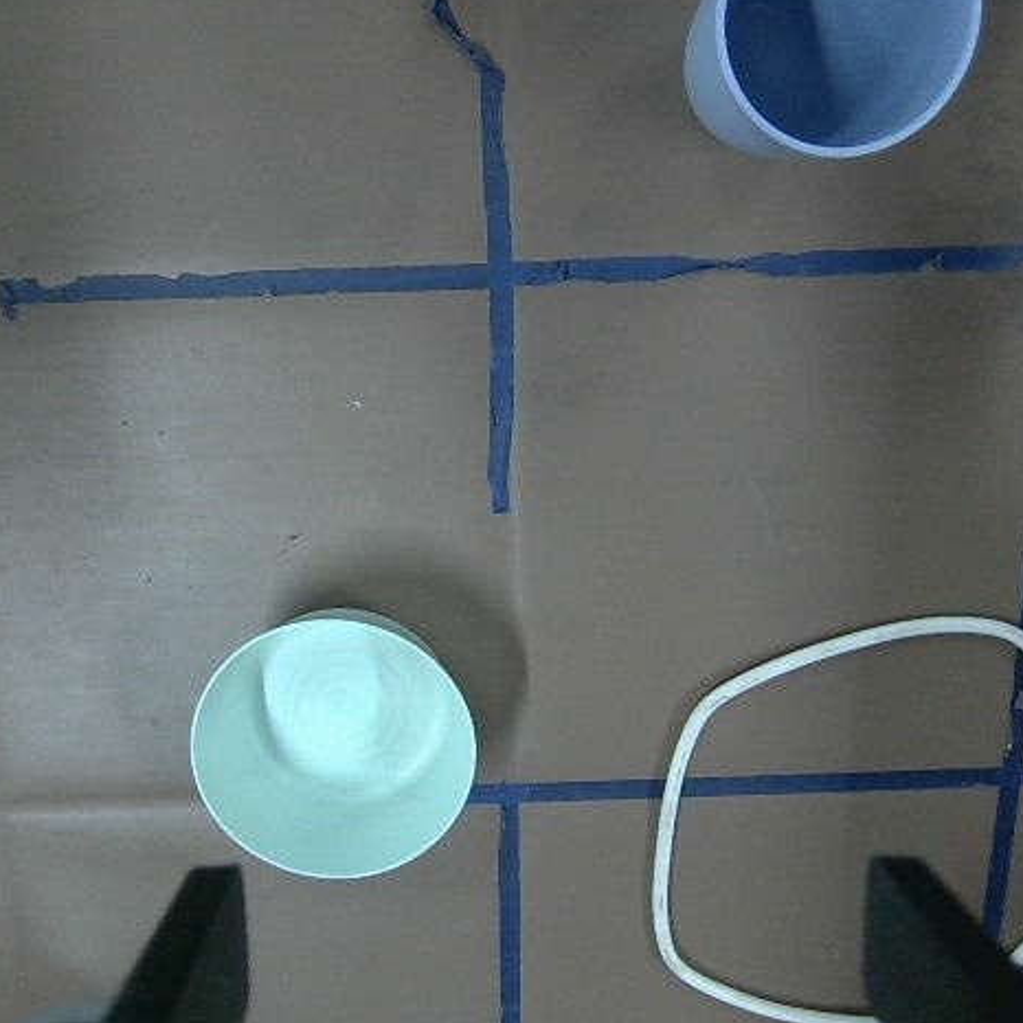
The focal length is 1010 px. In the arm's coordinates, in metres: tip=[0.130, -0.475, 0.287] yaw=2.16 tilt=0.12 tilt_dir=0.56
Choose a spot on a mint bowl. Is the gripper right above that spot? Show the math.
Mint bowl: at (332, 743)
Where the gripper would land: (505, 511)
Gap right in the image ≈ -0.082 m
Gap up in the image ≈ -0.108 m
Image right, in the arm's axes = (cos(yaw), sin(yaw)) = (cos(2.16), sin(2.16)) = (-0.556, 0.831)
Image up, in the arm's axes = (-sin(yaw), cos(yaw)) = (-0.831, -0.556)
Move = gap right × image right + gap up × image up = -0.082 × (-0.556, 0.831) + (-0.108) × (-0.831, -0.556) = (0.135, -0.008) m
New position = tip + move = (0.130, -0.475) + (0.135, -0.008) = (0.265, -0.483) m
Length of the move = √(0.135² + (-0.008)²) = 0.135 m
Lined up (within 0.02 m)? 0.135 ≥ 0.02, so no
